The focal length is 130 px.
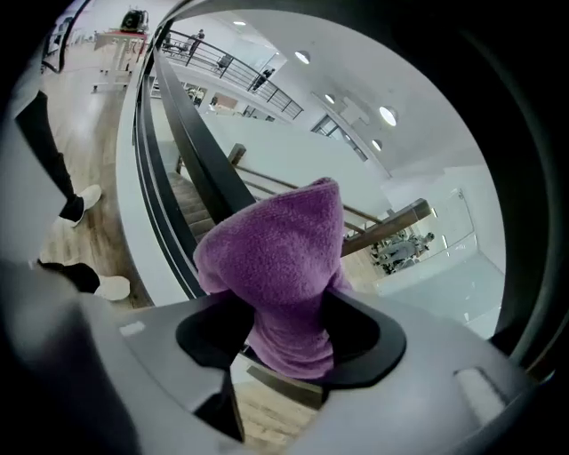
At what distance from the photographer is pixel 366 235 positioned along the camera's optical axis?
123.5cm

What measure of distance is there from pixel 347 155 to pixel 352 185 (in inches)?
12.54

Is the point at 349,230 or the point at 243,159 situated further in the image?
the point at 243,159

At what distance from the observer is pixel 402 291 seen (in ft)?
6.593

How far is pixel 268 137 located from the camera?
1638 millimetres

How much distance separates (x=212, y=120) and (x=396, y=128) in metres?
5.749

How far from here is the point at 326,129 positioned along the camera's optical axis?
6.261m

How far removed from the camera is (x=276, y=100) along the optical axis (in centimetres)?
493.8

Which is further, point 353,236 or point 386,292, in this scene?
point 386,292

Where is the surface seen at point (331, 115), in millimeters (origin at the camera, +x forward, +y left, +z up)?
(5720, -2353, 5694)

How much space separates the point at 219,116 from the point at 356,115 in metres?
5.015

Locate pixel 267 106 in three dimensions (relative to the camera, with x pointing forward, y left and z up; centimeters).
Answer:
(479.2, 85.7, 519.9)

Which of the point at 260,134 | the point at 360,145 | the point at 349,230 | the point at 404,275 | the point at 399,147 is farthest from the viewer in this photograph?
the point at 360,145

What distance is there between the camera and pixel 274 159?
1673 mm

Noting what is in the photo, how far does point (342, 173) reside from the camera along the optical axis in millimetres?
1323

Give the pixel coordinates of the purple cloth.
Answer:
[279, 249]

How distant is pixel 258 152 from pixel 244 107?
9286mm

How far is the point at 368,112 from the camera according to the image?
3968 millimetres
